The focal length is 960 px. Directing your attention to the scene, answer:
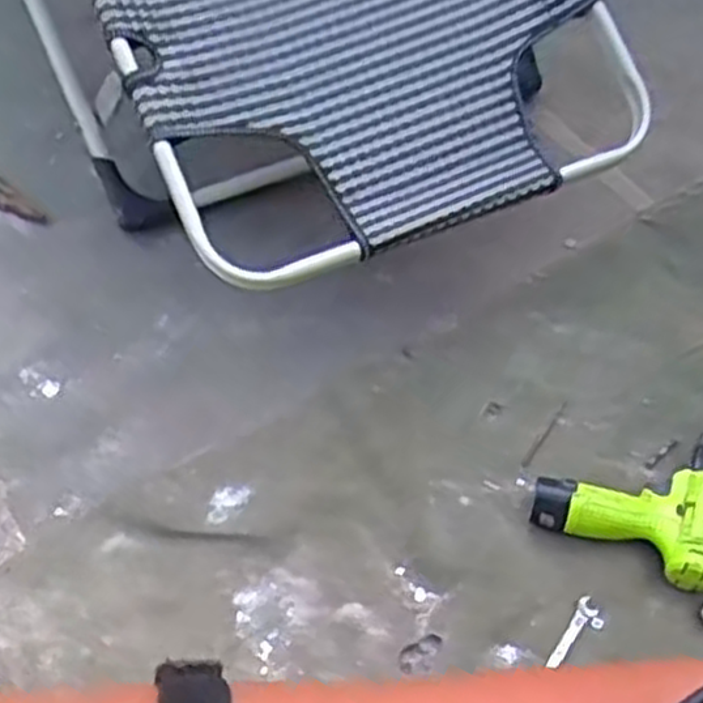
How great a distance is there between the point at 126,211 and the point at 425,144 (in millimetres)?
371

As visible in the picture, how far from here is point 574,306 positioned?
1069 mm

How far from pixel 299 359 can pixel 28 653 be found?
0.401 meters

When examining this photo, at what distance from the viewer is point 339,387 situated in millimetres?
1030

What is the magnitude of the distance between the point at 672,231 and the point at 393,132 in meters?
0.375

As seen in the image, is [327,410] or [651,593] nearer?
[651,593]

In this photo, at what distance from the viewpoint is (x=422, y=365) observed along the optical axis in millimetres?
1022

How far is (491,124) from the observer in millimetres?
999

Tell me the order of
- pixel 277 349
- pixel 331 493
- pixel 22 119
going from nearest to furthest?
pixel 331 493 < pixel 277 349 < pixel 22 119

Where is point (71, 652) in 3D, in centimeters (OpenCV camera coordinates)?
(-25.7, 27.6, 86.8)

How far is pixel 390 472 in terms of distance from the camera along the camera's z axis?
0.959m

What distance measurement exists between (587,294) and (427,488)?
305mm

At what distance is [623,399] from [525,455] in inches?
4.80

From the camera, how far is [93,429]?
1.010m

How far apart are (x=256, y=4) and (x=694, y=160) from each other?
0.578 metres

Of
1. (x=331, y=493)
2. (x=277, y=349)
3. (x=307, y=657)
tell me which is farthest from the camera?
(x=277, y=349)

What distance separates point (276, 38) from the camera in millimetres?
1010

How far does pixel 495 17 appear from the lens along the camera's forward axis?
102.7 centimetres

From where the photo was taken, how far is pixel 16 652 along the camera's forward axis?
0.868 m

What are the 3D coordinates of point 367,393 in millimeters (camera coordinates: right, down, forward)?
(18, 46, 1015)

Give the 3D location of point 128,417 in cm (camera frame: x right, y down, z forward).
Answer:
(-23.2, 7.0, 101.2)

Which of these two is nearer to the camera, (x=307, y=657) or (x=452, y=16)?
(x=307, y=657)

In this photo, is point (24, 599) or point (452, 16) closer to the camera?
point (24, 599)
